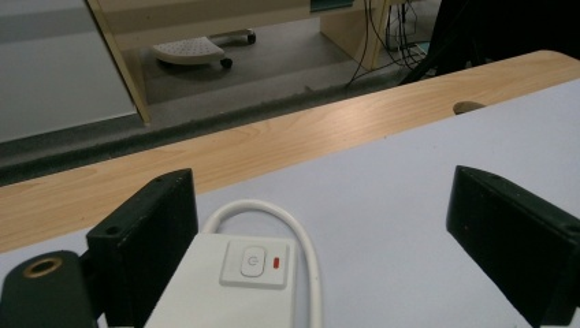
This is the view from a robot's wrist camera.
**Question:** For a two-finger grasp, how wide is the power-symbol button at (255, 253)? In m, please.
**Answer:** 0.013m

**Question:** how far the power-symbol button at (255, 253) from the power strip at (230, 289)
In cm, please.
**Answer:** 2.4cm

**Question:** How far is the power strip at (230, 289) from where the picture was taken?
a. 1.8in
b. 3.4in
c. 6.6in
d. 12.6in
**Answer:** c

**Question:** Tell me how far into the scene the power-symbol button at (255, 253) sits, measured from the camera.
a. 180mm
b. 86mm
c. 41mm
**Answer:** a

